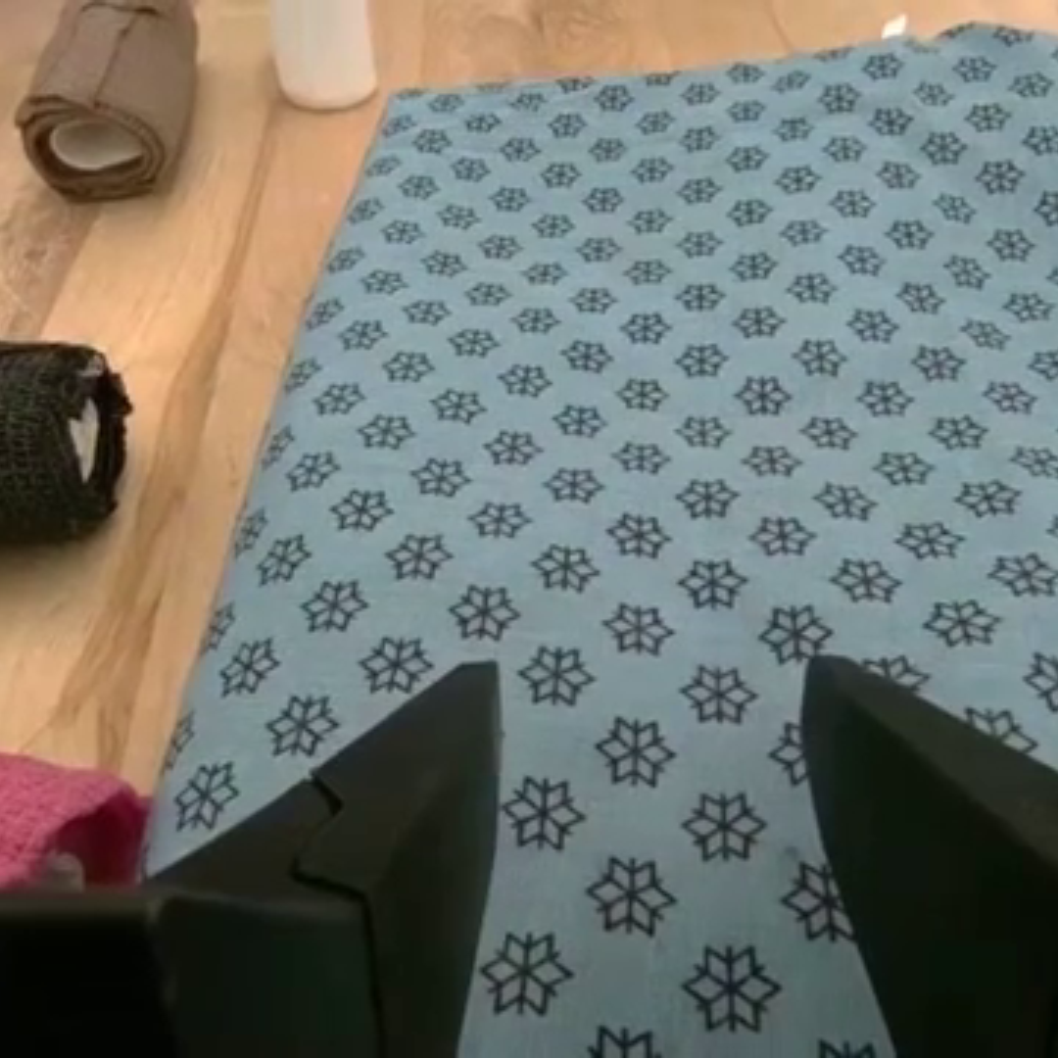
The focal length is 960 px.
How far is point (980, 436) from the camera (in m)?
0.158
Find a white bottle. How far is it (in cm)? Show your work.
Location: (327, 77)
Edge pixels: (274, 54), (371, 54)
Size in the image = 371 - 274 = 97 px
Real size ≈ 3.0 cm
Distance from the camera = focal length * real size / size in the image = 960 * 3.0 / 97 = 29.7 cm
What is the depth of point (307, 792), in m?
0.073
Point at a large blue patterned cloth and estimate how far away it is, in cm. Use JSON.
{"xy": [777, 386], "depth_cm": 17.1}
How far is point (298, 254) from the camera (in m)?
0.254
